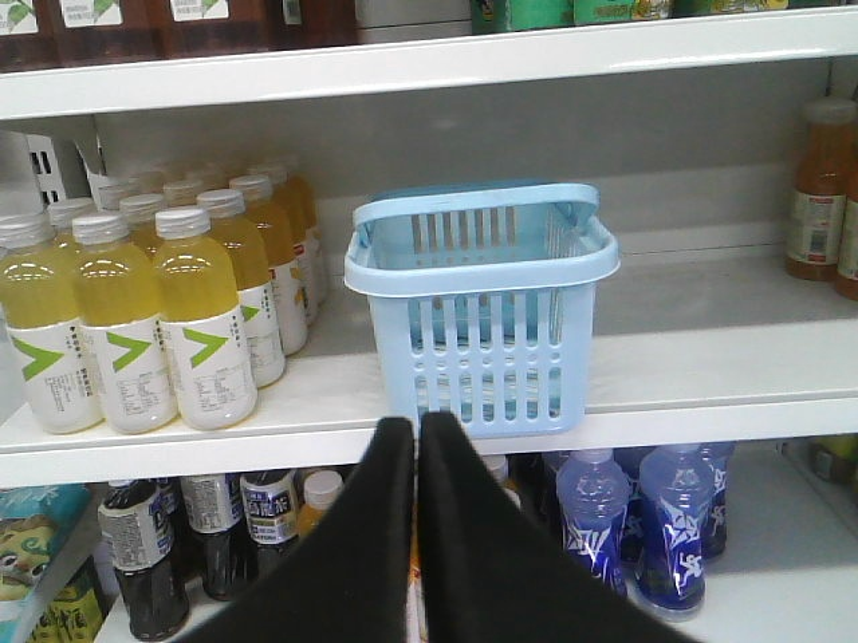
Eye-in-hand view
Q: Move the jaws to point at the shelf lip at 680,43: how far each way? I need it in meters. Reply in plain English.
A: In the plane at right angles to the fingers, the tool must move to align with the shelf lip at 680,43 by 0.184 meters to the right and 0.064 meters up.
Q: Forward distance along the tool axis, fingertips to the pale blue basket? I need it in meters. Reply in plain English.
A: Moving straight along its axis, the tool tip reaches the level of the pale blue basket after 0.317 meters.
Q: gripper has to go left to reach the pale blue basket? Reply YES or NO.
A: NO.
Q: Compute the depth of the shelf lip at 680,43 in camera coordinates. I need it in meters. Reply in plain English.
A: The depth of the shelf lip at 680,43 is 0.443 meters.
